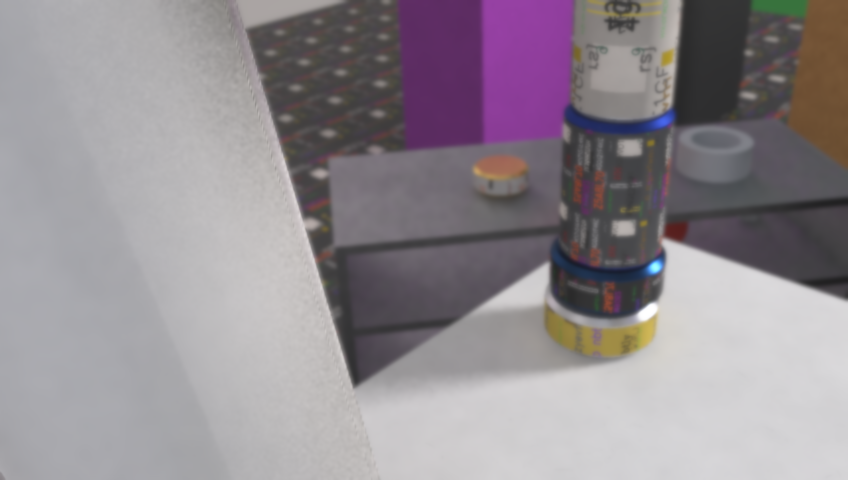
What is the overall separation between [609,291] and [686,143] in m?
0.803

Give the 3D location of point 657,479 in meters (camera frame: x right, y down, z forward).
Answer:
(0.143, 0.146, 0.528)

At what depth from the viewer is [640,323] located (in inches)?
24.51

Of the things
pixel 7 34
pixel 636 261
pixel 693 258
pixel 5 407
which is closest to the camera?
pixel 7 34

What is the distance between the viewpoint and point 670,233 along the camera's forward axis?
1382 mm

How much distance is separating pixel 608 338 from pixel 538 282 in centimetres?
12.1

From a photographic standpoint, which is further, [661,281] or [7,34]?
[661,281]

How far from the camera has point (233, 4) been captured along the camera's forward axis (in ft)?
0.516

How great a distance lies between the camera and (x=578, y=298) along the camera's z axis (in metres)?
0.622

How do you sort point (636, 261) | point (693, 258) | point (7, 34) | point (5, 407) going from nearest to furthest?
point (7, 34) < point (5, 407) < point (636, 261) < point (693, 258)

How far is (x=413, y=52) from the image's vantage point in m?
2.927

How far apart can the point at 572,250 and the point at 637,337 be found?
3.20 inches

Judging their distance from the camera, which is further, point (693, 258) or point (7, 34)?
point (693, 258)

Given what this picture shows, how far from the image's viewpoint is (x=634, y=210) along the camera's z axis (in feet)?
1.909

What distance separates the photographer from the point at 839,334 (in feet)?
2.130

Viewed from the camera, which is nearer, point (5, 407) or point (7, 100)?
point (7, 100)

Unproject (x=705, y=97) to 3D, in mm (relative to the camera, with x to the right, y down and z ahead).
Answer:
(1068, -541, 3276)

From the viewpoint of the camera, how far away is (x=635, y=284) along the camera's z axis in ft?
1.994

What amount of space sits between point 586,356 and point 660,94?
201mm

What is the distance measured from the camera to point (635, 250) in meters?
0.598

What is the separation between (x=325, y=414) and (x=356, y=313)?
1122 mm

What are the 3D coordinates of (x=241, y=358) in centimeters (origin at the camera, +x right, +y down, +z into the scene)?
(-3.4, 2.2, 15.9)

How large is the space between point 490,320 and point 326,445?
50.6cm
